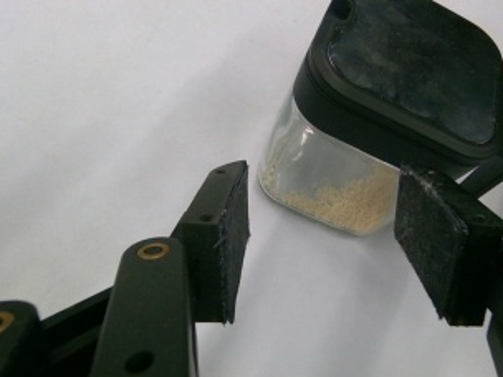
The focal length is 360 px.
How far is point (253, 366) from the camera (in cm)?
15.0
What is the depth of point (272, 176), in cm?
17.3
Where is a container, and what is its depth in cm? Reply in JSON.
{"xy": [406, 98], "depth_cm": 12.8}
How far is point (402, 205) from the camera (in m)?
0.107
